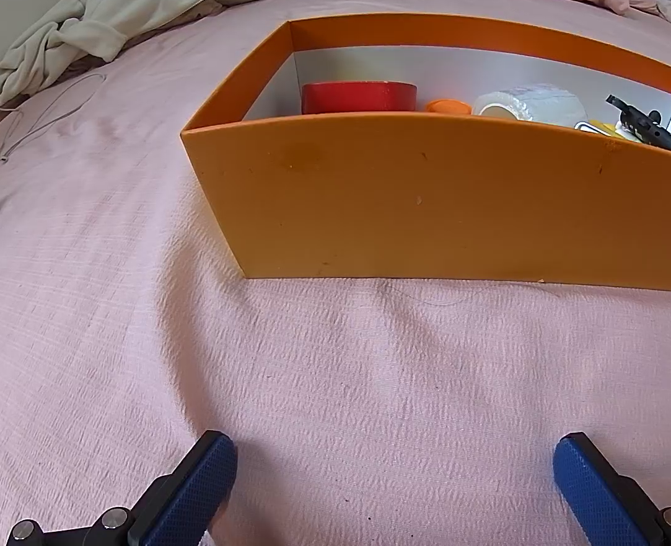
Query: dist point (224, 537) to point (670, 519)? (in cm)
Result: The distance is about 11.5cm.
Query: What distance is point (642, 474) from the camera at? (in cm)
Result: Point (642, 474) sits about 7.5cm away.
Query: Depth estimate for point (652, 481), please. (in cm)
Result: Depth: 7.2cm.
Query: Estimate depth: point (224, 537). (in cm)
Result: Approximately 8.6cm.
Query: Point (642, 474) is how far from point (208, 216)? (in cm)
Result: Around 19.6cm.
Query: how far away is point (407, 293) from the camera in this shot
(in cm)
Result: About 12.8cm.
